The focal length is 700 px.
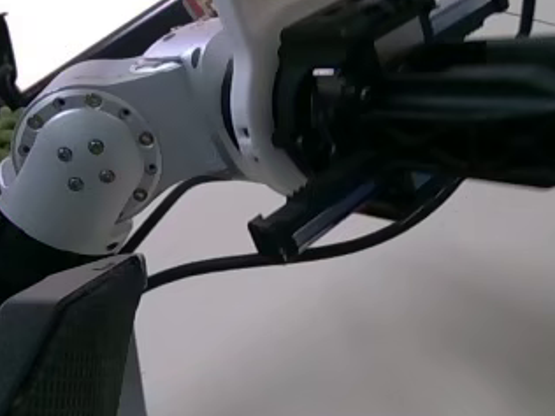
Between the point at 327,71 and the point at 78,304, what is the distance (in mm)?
122

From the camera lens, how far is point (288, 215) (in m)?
0.18

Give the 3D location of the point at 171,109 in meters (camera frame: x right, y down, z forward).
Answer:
(-0.038, -0.035, 0.251)

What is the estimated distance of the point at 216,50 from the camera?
232mm

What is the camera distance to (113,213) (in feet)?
0.88

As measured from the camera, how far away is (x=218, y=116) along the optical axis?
0.24 meters

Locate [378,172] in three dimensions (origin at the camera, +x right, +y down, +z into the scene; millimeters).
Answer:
(28, -10, 188)

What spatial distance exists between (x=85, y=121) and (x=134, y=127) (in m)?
0.02

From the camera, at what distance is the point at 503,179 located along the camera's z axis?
167mm

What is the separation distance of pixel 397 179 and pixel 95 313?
0.12 m

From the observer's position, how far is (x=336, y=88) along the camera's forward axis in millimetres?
186

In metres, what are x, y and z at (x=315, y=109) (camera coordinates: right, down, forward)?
(0.011, -0.028, 0.196)

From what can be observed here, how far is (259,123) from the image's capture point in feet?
0.68

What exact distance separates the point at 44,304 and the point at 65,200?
0.627ft

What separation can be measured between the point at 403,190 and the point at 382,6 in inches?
2.02

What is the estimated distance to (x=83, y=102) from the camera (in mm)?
251

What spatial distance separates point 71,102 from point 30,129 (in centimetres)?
2.0

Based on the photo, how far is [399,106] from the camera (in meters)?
0.18
